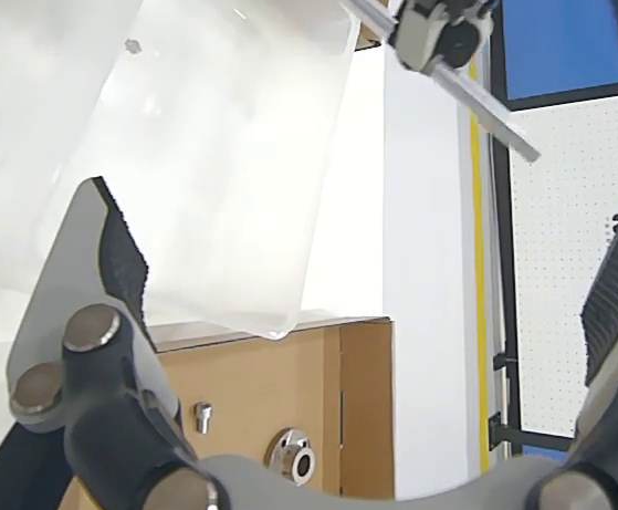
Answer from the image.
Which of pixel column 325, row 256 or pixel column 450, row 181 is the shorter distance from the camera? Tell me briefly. I'd say pixel column 325, row 256.
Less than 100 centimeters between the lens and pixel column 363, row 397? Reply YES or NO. YES
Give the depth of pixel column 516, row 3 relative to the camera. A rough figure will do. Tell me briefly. 191 centimeters.
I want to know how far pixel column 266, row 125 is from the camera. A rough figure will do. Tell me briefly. I'd say 49 centimeters.
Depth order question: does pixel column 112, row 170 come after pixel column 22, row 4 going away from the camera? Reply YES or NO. YES
